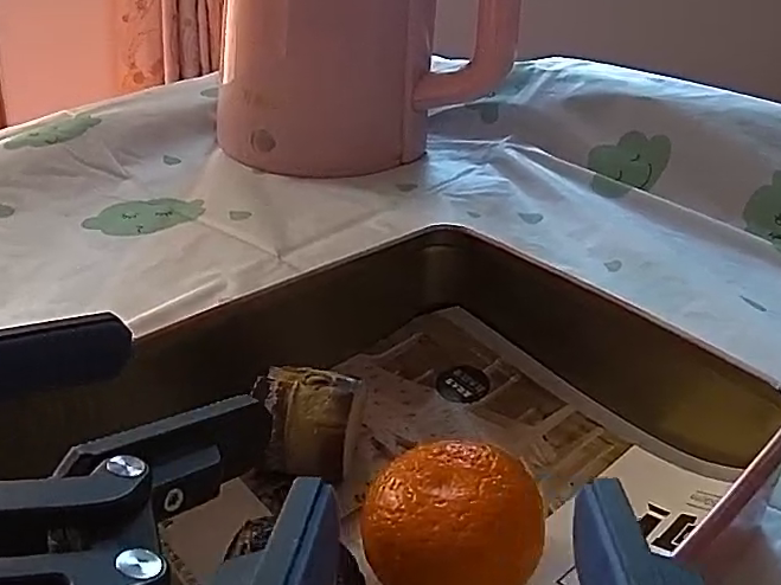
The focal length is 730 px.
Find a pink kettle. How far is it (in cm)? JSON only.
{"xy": [333, 89], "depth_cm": 40.5}
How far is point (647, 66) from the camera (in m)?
1.55
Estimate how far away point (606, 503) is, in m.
0.11
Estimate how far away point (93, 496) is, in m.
0.11
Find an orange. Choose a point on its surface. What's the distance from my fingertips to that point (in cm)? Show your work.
Where the fingertips would meet: at (456, 509), depth ≈ 12.9 cm
Orange: at (452, 516), depth ≈ 16.3 cm
Ahead = object depth - fingertip depth = 16.3 - 12.9 = 3.4 cm
Right of the fingertips ≈ -0.1 cm
Down from the fingertips ≈ 1.1 cm
Distance = √(ahead² + right² + down²) = √(3.4² + (-0.1)² + 1.1²) = 3.6 cm
